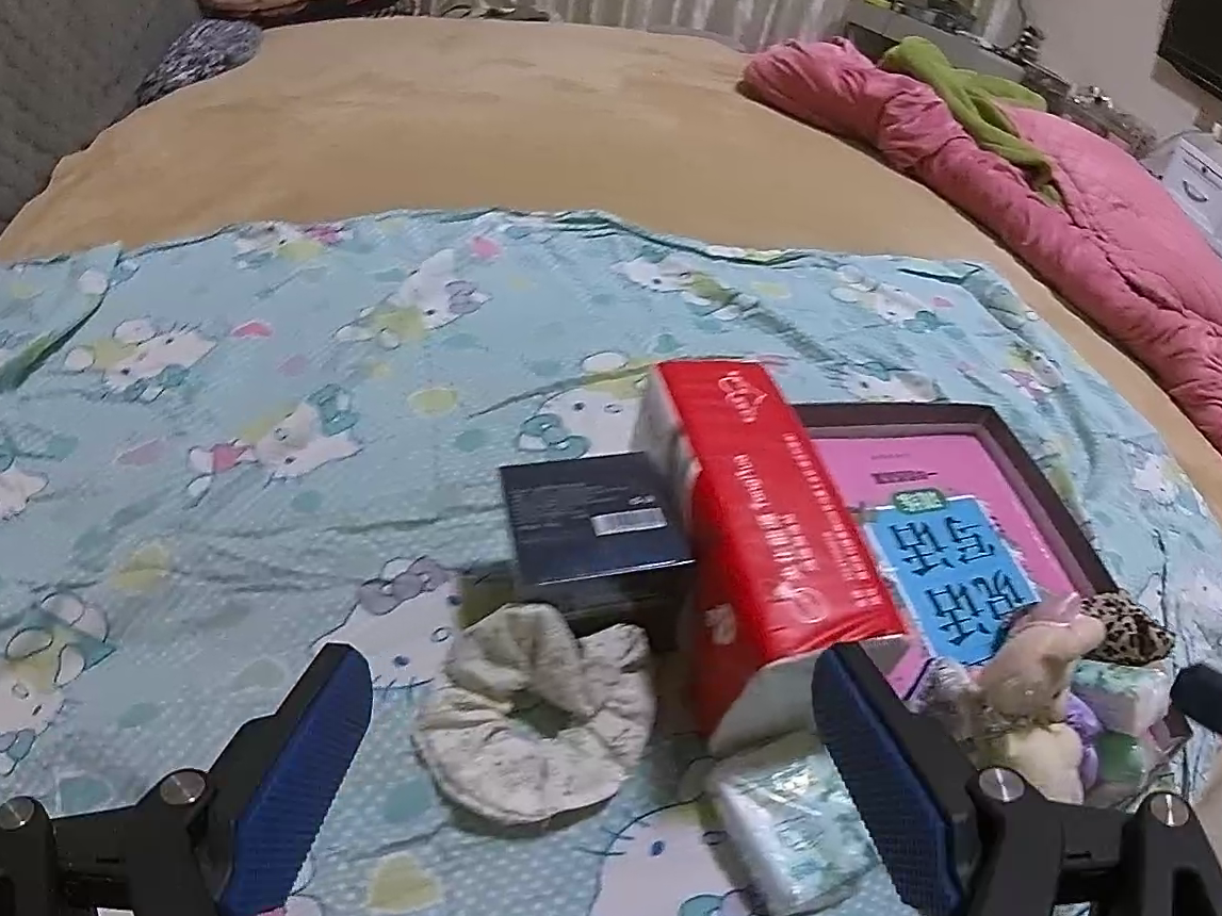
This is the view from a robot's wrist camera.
<question>To get to the red tissue pack, must the black box near (x=593, y=525) move right or left in the picture?</question>
<answer>Right.</answer>
<question>Compared with 17 centimetres, is the black box near (x=593, y=525) narrower? Answer yes or no.</question>
<answer>Yes.</answer>
